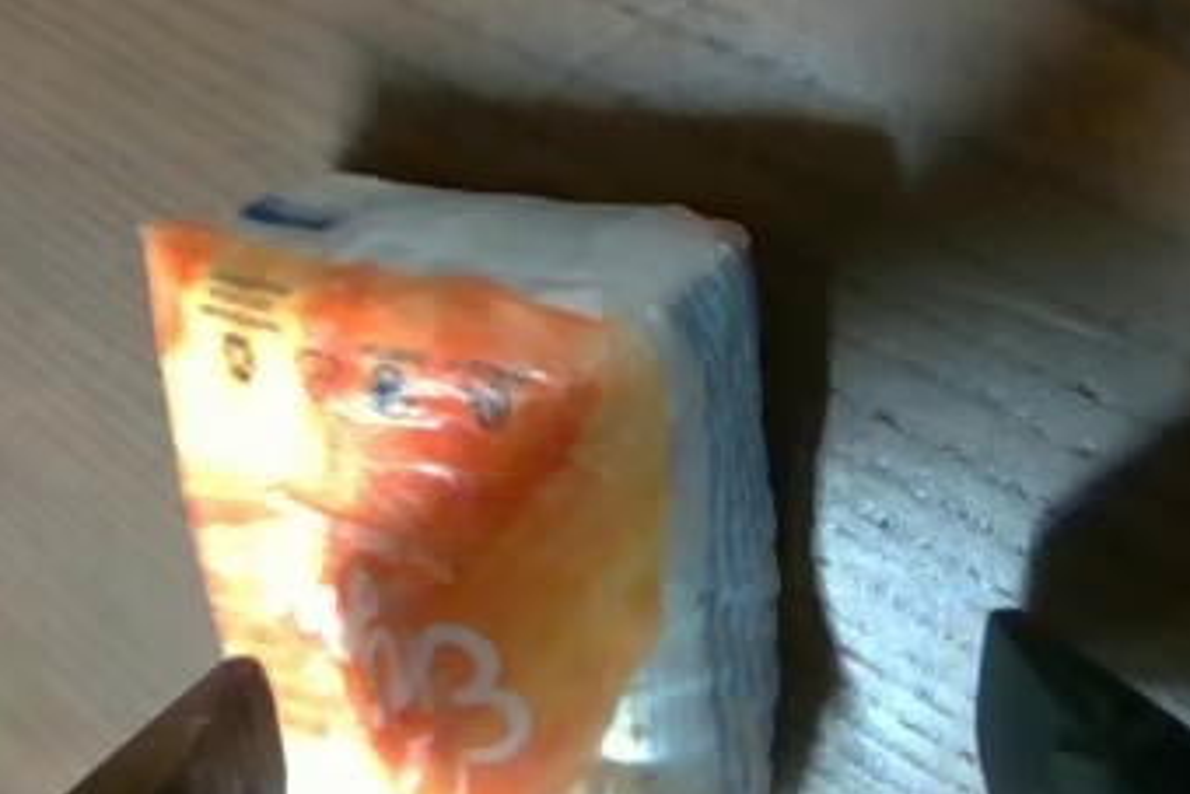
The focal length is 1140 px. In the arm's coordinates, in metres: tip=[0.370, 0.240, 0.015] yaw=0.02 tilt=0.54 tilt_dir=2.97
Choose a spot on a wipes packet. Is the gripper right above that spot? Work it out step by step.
Wipes packet: at (456, 358)
Where the gripper would land: (589, 730)
Offset right in the picture ≈ -0.007 m
Offset up in the picture ≈ 0.034 m
Picture right, in the arm's axes = (cos(yaw), sin(yaw)) = (cos(0.02), sin(0.02)) = (1.000, 0.020)
Picture up, in the arm's axes = (-sin(yaw), cos(yaw)) = (-0.020, 1.000)
Move = offset right * picture right + offset up * picture up = -0.007 * (1.000, 0.020) + 0.034 * (-0.020, 1.000) = (-0.008, 0.034) m
Goal = tip + move = (0.370, 0.240) + (-0.008, 0.034) = (0.362, 0.274) m
Distance to move = sqrt((-0.008)^2 + 0.034^2) = 0.035 m
Lined up (within 0.02 m)? 0.035 >= 0.02, so no
